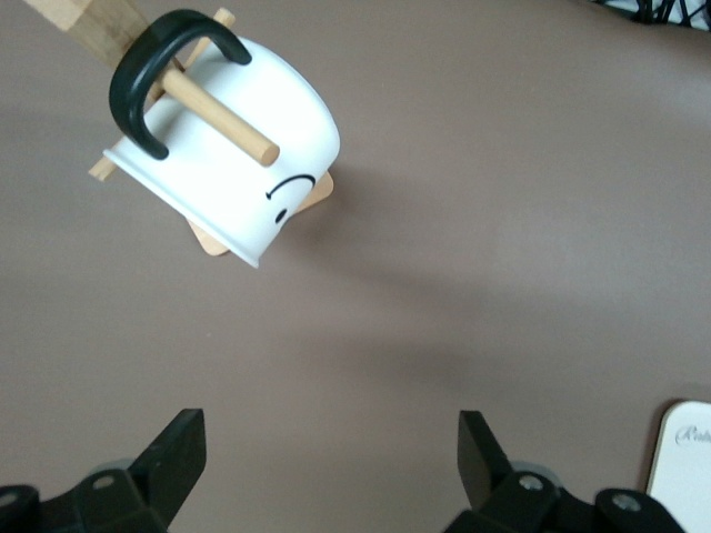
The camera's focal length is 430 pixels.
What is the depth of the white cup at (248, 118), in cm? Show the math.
Actual span ≈ 8.6 cm
Endpoints: (178, 211), (288, 66)
Apparent span = √((288 - 178)² + (211 - 66)²) = 182 px
Depth = focal length × actual span / apparent span = 430 × 8.6 / 182 = 20.3 cm
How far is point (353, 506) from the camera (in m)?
0.518
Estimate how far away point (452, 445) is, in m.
0.525
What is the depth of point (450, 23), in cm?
49.1
